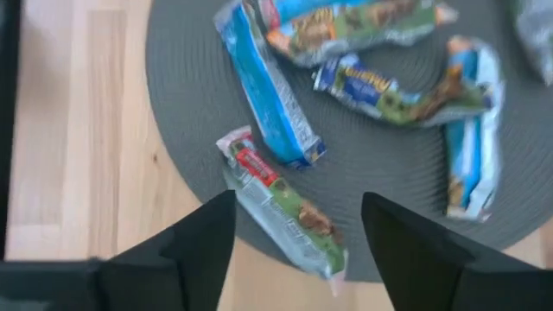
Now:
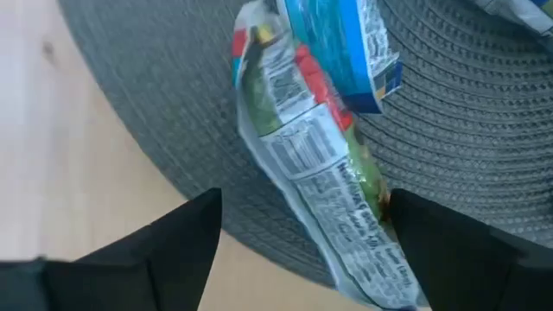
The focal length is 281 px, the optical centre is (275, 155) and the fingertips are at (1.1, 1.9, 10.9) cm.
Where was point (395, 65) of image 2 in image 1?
[318, 142]
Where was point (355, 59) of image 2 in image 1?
[293, 143]
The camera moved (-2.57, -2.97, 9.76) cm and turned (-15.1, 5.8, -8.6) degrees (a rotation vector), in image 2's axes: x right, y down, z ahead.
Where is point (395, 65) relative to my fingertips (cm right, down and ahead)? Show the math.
Same point in image 1: (318, 142)
Lens distortion: small
Without the rotation = (318, 142) rotated by (15.1, -5.8, 8.6) degrees = (298, 71)
Parallax in x = 298 − 395 = -97 px
Pixels from centre = 298 − 275 = 23 px
Depth = (focal length × move right − pixels from centre × move ahead) / parallax = (281 × (-2.57) − 23 × 9.76) / (-97) = (-722.17 − 224.48) / (-97) = -946.65 / (-97) = 9.8 cm
Right of the camera = (x − centre x) × depth / focal length = (395 − 275) × 9.8 / 281 = 4.2 cm
Down from the camera = (y − centre y) × depth / focal length = (65 − 155) × 9.8 / 281 = -3.1 cm
From the fingertips = (right, down, depth) − fingertips = (4.2, -3.1, 9.8) − (1.1, 1.9, 10.9) = (3.1, -5.0, -1.1) cm
Between the fingers? no
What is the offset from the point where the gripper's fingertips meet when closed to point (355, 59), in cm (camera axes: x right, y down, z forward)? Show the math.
Same point in image 1: (293, 143)
Lens distortion: small
Without the rotation = (293, 143) rotated by (15.1, -5.8, 8.6) degrees = (272, 67)
Parallax in x = 272 − 355 = -83 px
Pixels from centre = 272 − 275 = -3 px
Depth = (focal length × move right − pixels from centre × move ahead) / parallax = (281 × (-2.57) − (-3) × 9.76) / (-83) = (-722.17 − (-29.28)) / (-83) = -692.89 / (-83) = 8.3 cm
Right of the camera = (x − centre x) × depth / focal length = (355 − 275) × 8.3 / 281 = 2.4 cm
Down from the camera = (y − centre y) × depth / focal length = (59 − 155) × 8.3 / 281 = -2.8 cm
From the fingertips = (right, down, depth) − fingertips = (2.4, -2.8, 8.3) − (1.1, 1.9, 10.9) = (1.3, -4.7, -2.6) cm
Between the fingers? no
